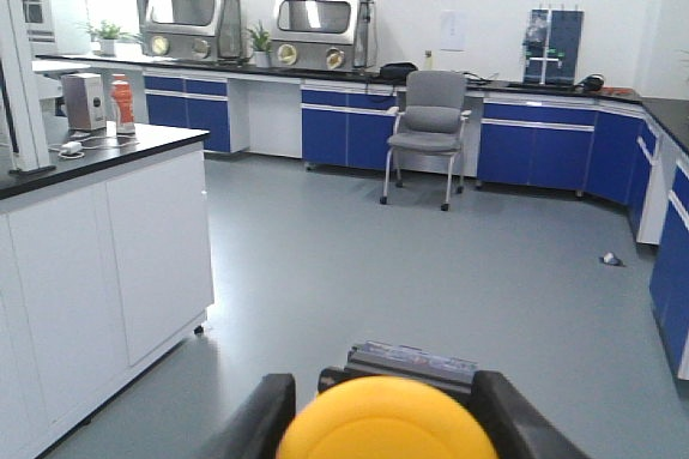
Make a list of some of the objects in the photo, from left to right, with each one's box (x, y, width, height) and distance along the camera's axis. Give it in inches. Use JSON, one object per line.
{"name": "white cabinet", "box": [8, 185, 118, 239], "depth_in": 63.4}
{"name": "silver box", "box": [61, 73, 46, 58], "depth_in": 76.3}
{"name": "white cabinet", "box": [107, 155, 106, 209], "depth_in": 76.5}
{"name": "orange bottle", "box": [111, 73, 24, 61], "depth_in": 80.2}
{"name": "blue and white cabinet", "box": [301, 80, 96, 90], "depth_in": 183.2}
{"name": "gray office chair", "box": [380, 71, 90, 140], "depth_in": 168.9}
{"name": "blue and white cabinet", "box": [477, 95, 119, 96], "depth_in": 171.2}
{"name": "blue and white cabinet", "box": [586, 102, 59, 103], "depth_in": 160.1}
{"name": "blue and white cabinet", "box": [628, 121, 32, 121], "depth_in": 137.6}

